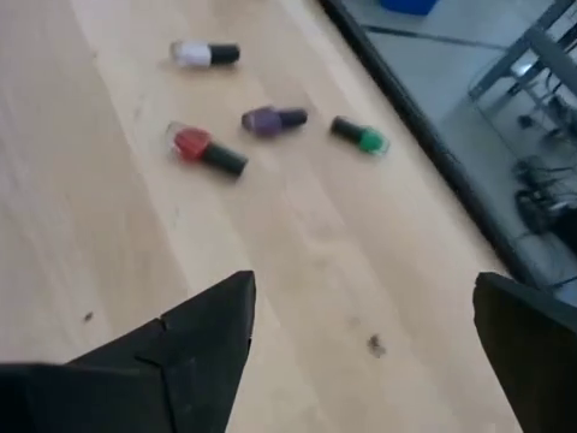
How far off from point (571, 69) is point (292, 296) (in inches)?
102.84

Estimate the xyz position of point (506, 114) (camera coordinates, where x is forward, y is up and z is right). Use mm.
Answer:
(2564, 709, 1522)

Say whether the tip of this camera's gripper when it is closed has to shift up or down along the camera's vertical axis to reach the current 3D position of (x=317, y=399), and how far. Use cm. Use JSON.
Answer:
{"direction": "down", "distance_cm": 9.6}

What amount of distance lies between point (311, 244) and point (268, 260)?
0.133 feet

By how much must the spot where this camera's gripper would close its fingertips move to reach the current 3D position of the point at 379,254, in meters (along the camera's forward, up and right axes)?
(0.217, -0.013, 0.057)

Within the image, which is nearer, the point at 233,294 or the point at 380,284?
the point at 233,294

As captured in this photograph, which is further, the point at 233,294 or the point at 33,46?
the point at 33,46

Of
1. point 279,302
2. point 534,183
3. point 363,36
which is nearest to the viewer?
point 279,302

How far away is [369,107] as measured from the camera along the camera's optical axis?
1.429ft

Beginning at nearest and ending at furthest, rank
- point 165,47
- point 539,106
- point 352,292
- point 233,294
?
point 233,294 < point 352,292 < point 165,47 < point 539,106

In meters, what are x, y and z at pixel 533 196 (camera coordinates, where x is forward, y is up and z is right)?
(2.057, 0.112, 1.378)

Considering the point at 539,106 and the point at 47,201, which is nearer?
the point at 47,201

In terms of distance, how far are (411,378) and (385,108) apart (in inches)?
11.84

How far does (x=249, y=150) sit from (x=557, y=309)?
11.03 inches

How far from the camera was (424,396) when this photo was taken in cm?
26.9

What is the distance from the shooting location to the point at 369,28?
240.2 cm

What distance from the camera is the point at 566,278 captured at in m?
1.880

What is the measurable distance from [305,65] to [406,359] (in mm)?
318

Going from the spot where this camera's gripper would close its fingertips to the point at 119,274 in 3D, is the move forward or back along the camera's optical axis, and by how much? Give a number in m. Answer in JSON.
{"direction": "forward", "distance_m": 0.131}

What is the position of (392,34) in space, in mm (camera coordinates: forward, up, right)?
(2491, 1198, 687)

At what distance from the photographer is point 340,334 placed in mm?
271

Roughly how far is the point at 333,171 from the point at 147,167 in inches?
6.24

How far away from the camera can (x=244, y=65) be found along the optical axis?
0.387 m

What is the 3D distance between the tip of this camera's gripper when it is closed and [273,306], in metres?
0.165

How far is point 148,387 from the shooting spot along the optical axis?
5.6 centimetres

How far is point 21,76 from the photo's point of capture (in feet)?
0.934

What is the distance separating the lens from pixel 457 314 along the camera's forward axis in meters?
0.322
